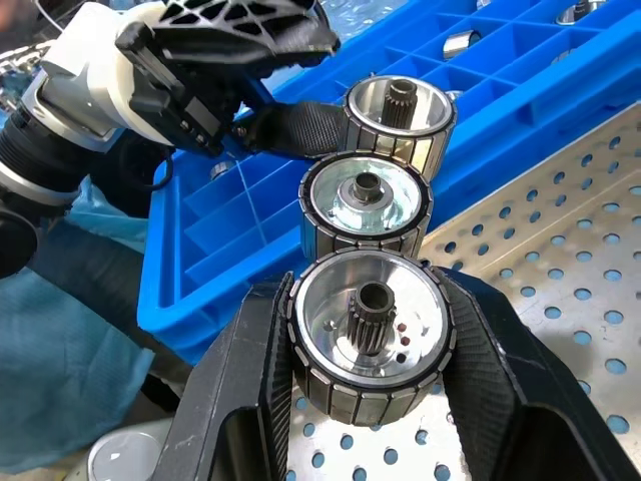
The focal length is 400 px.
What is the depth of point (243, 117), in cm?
18.3
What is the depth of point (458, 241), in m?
0.181
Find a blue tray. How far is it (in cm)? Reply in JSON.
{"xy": [223, 232], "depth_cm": 29.6}
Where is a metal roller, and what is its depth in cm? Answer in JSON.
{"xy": [362, 199], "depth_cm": 10.4}
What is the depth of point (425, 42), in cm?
37.2
